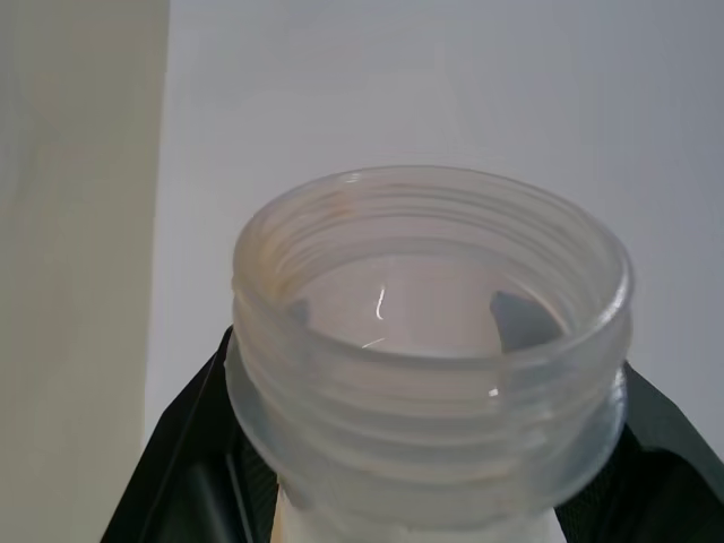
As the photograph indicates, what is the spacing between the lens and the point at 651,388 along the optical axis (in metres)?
0.075

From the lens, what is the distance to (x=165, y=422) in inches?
2.77

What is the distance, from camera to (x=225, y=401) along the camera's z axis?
65 mm

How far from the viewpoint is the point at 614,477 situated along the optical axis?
0.067 meters

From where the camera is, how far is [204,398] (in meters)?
0.070
